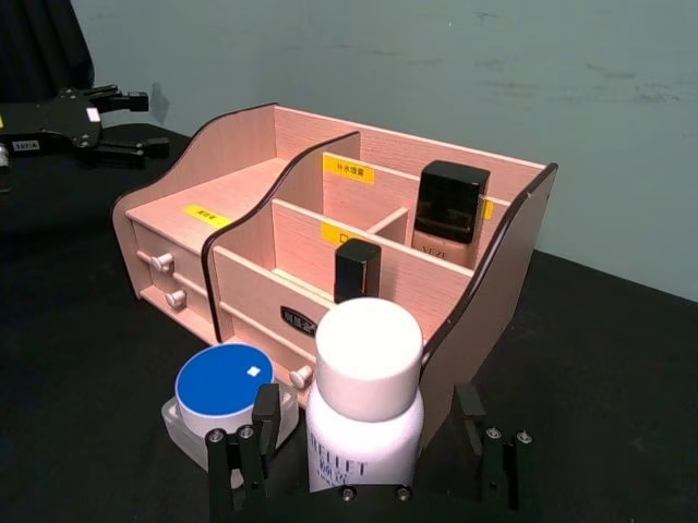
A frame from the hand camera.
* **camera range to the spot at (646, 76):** 363 millimetres.
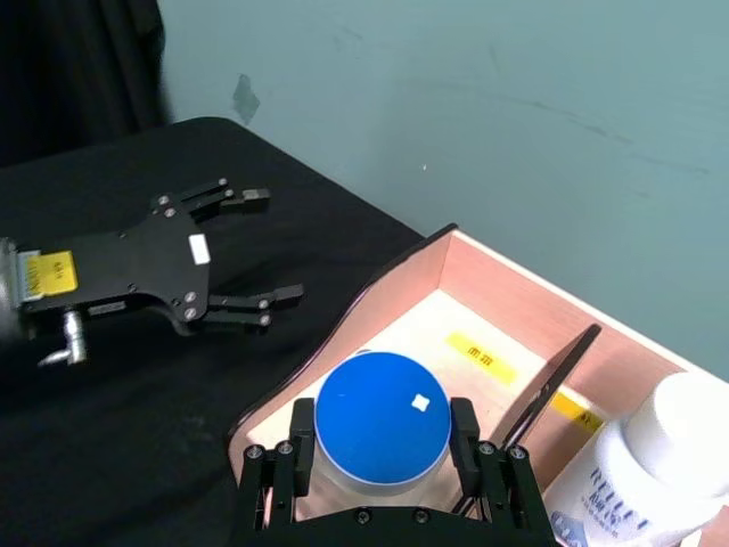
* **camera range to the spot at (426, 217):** 524 millimetres.
